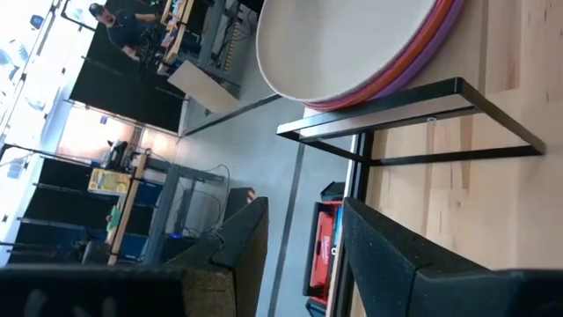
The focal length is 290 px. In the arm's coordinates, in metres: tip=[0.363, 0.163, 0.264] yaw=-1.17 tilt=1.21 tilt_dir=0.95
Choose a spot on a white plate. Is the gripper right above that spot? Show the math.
White plate: at (329, 40)
Going straight down, the gripper lands at: (556, 283)
Error right in the image ~ -0.043 m
Error up in the image ~ 0.226 m
Image right, in the arm's axes = (cos(yaw), sin(yaw)) = (cos(-1.17), sin(-1.17)) = (0.390, -0.921)
Image up, in the arm's axes = (-sin(yaw), cos(yaw)) = (0.921, 0.390)
Move = error right * image right + error up * image up = -0.043 * (0.390, -0.921) + 0.226 * (0.921, 0.390) = (0.191, 0.128) m
Goal = tip + move = (0.363, 0.163) + (0.191, 0.128) = (0.554, 0.291) m
Distance to move = sqrt(0.191**2 + 0.128**2) = 0.230 m
Lined up (within 0.02 m)? 0.230 >= 0.02, so no
